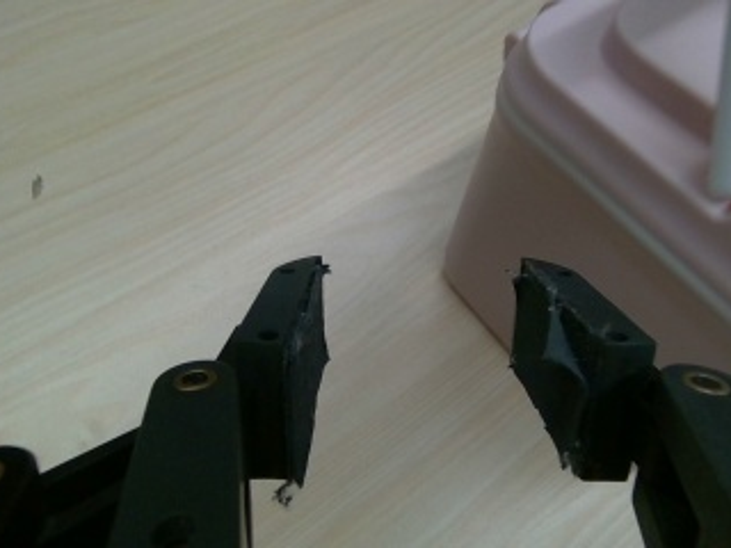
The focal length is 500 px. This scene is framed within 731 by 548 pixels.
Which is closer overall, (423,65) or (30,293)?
(30,293)

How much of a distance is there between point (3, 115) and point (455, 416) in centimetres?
32.2

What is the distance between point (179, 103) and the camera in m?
0.320

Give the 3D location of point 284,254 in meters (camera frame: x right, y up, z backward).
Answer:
(-0.045, 0.011, -0.278)

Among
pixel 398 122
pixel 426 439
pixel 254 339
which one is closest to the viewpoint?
pixel 254 339

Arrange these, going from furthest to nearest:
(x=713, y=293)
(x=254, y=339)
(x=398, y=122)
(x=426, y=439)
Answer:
(x=398, y=122)
(x=426, y=439)
(x=713, y=293)
(x=254, y=339)

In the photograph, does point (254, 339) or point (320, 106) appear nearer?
point (254, 339)

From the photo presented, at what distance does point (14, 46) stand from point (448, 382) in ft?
1.163

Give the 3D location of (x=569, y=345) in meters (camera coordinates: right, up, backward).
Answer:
(0.035, -0.012, -0.084)

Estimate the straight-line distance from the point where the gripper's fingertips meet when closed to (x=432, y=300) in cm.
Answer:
16.3

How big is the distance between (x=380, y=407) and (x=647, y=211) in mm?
152

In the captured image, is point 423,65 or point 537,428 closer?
point 537,428

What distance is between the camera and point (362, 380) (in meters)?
0.251

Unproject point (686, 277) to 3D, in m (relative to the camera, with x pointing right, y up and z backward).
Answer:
(0.098, -0.001, -0.148)

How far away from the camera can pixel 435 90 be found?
0.346 metres

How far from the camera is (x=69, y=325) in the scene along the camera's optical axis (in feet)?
0.829

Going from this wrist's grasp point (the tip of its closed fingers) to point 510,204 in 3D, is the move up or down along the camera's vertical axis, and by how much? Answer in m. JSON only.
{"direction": "up", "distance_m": 0.035}

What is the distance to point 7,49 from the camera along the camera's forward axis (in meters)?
0.331

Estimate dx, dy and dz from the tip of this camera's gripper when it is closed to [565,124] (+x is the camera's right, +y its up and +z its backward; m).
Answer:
(0.050, 0.054, -0.042)

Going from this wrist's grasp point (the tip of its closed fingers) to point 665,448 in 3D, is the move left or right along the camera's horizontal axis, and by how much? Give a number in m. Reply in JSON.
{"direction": "right", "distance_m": 0.029}

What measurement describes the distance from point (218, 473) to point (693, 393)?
63mm

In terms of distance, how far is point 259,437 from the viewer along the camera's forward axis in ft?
0.256

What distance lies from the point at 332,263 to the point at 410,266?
44mm

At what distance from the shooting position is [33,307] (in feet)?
0.840

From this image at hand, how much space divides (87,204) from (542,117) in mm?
249

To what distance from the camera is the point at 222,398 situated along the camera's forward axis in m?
0.068

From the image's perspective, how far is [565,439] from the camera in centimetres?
8.3
